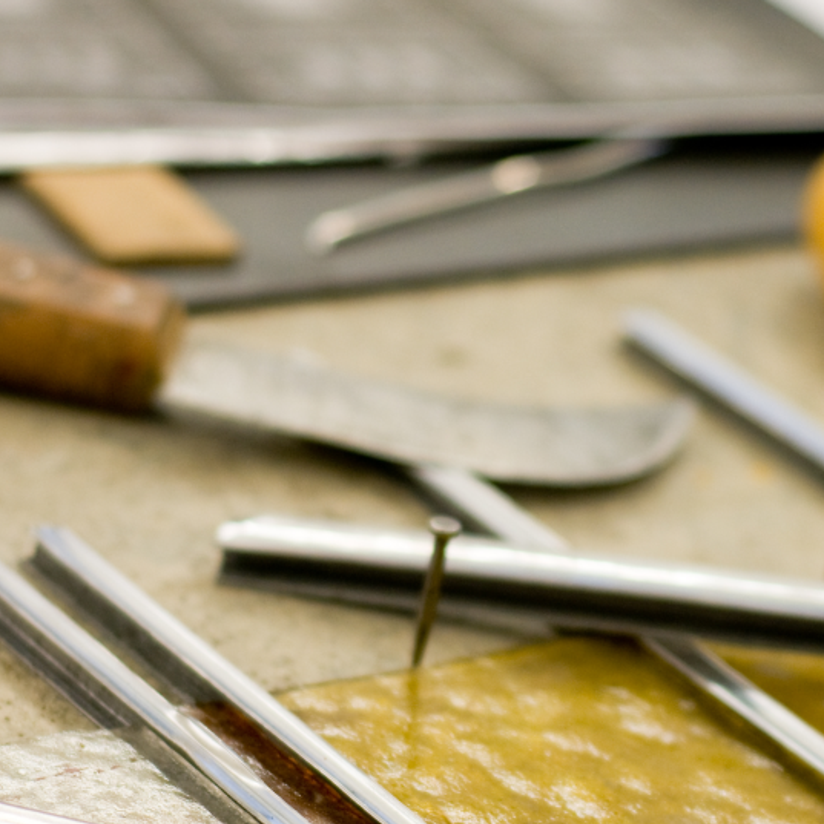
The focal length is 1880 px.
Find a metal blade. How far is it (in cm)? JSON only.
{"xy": [427, 422], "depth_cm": 35.0}
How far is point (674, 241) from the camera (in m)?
0.451
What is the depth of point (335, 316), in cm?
40.0
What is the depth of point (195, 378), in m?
0.343
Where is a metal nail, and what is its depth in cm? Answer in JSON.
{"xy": [433, 582], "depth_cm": 29.5}
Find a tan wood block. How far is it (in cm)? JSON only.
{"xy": [134, 214], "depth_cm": 40.3}
